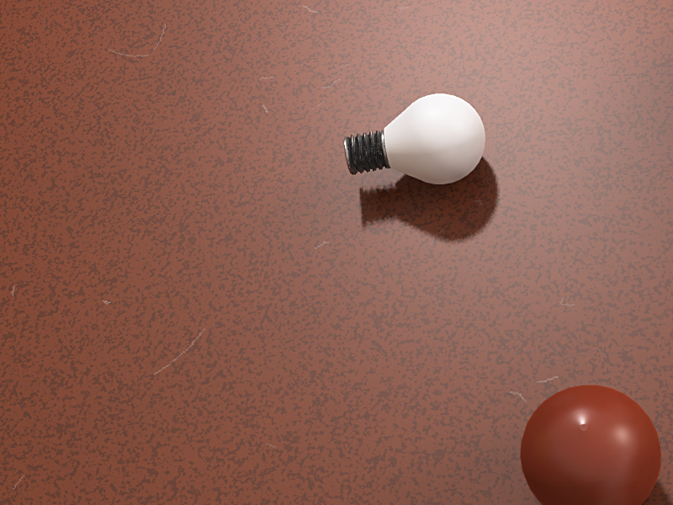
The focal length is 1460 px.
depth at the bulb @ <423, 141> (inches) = 18.8
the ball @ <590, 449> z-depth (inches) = 15.8
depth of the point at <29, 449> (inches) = 19.2
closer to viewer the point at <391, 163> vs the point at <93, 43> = point at <391, 163>
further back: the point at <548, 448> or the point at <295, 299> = point at <295, 299>
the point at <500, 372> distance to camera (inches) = 18.2
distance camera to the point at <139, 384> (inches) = 19.3
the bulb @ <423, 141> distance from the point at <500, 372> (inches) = 3.1
